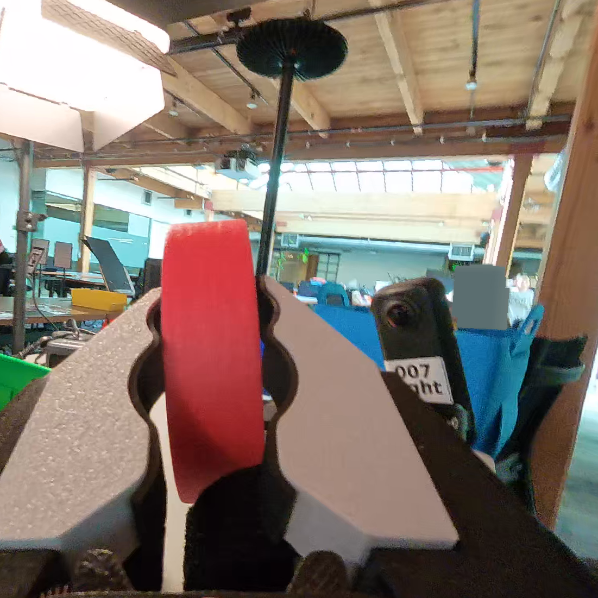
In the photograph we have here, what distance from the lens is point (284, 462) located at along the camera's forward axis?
0.07 meters

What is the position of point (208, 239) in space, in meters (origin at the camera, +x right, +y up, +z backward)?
(-0.026, 0.016, -0.121)

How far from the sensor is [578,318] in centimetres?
159.9

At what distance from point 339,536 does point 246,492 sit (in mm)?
53

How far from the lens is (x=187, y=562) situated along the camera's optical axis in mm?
105

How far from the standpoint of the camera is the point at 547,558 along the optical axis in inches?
2.61

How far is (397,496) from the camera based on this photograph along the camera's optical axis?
0.231ft

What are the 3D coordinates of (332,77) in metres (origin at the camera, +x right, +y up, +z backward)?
(0.267, 2.350, -5.067)

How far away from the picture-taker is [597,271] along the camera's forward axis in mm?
1592

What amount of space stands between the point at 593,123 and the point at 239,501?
1.84 m

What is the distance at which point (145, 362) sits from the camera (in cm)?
9.5

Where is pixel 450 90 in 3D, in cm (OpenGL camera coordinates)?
(150.3, 218.8, -529.5)

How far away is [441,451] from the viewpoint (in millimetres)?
80

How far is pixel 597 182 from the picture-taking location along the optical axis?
63.31 inches
